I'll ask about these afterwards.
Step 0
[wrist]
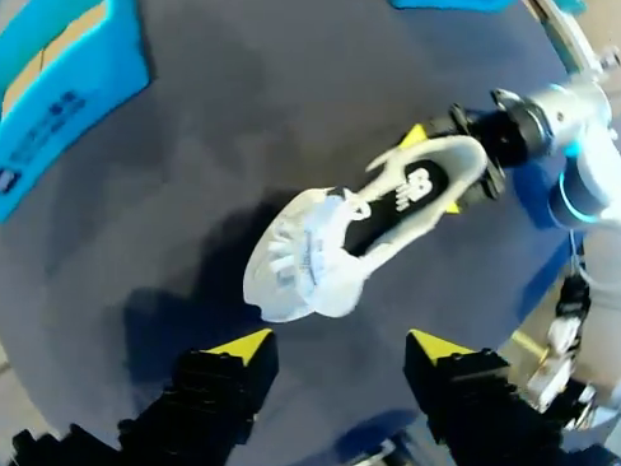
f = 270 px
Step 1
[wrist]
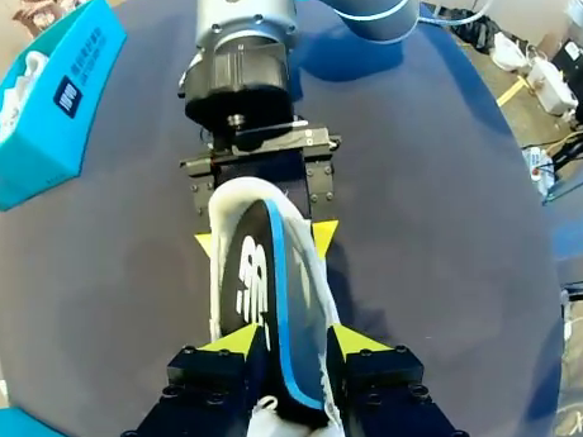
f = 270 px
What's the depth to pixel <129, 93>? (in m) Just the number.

0.34

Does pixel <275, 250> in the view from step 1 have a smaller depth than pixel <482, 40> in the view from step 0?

Yes

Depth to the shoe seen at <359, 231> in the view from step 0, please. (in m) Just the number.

0.32

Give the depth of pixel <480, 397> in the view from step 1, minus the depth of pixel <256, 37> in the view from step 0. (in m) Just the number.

-0.11

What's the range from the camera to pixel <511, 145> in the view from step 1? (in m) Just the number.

0.27

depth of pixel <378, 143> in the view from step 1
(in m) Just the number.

0.28

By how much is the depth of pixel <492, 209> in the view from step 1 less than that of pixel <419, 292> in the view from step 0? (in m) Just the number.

0.09

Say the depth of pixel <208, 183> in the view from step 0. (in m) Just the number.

0.29

